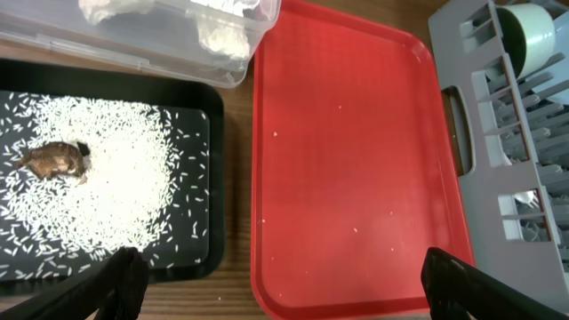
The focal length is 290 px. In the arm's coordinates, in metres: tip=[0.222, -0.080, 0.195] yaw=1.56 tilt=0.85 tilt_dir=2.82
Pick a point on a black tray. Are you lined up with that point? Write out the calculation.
Black tray: at (42, 79)
Where the gripper would land if lowered vertically: (216, 262)
Gap right in the picture ≈ -0.169 m
Gap up in the picture ≈ 0.155 m
Picture right, in the arm's axes = (cos(yaw), sin(yaw)) = (cos(1.56), sin(1.56)) = (0.011, 1.000)
Picture up, in the arm's axes = (-sin(yaw), cos(yaw)) = (-1.000, 0.011)
Move = gap right × picture right + gap up × picture up = -0.169 × (0.011, 1.000) + 0.155 × (-1.000, 0.011) = (-0.157, -0.167) m
Target = tip + move = (0.222, -0.080) + (-0.157, -0.167) = (0.065, -0.247) m
Length of the move = √((-0.157)² + (-0.167)²) = 0.229 m
Lined up (within 0.02 m)? 0.229 ≥ 0.02, so no
